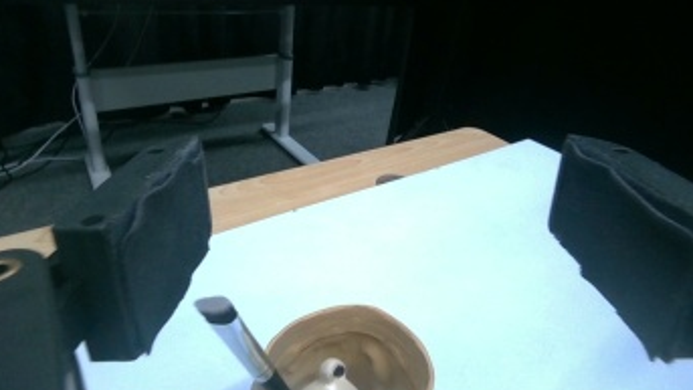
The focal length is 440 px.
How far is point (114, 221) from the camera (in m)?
0.068
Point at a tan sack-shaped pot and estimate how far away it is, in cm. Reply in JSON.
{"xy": [354, 334], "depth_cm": 22.3}
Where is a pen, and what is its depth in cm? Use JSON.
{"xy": [217, 310], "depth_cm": 11.9}
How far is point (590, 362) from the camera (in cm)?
30.6
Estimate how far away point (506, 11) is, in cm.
127.7
